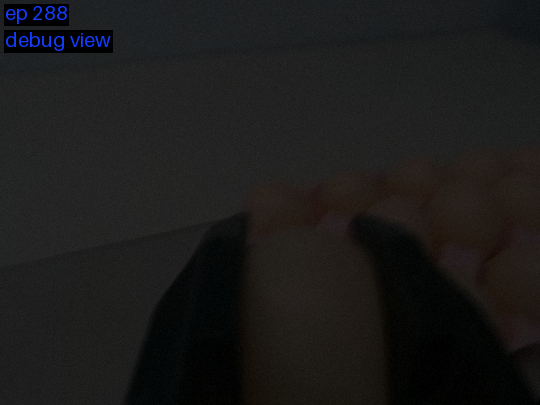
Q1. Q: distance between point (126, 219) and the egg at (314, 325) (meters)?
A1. ~0.226m

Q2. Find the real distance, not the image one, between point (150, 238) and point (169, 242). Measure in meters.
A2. ~0.014m

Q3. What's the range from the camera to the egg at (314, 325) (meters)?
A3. ~0.071m

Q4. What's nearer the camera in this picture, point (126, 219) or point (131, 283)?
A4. Point (131, 283)

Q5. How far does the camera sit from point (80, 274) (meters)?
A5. ~0.224m

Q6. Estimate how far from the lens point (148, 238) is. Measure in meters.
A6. ~0.252m

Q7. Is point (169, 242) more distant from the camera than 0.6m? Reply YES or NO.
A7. NO

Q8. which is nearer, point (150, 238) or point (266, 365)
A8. Point (266, 365)

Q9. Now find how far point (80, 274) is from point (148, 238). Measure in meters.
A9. ~0.047m

